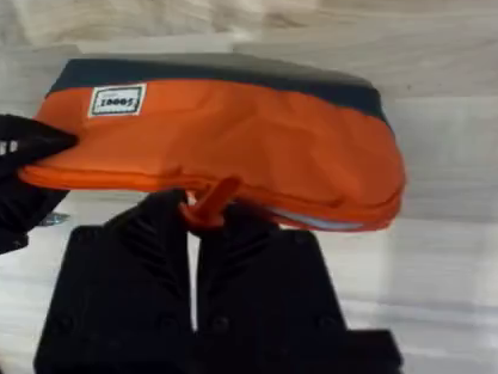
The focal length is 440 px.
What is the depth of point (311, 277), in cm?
12.4
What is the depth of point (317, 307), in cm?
11.3
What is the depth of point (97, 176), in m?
0.228
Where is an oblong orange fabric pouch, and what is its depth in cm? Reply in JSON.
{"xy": [263, 123], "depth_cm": 22.9}
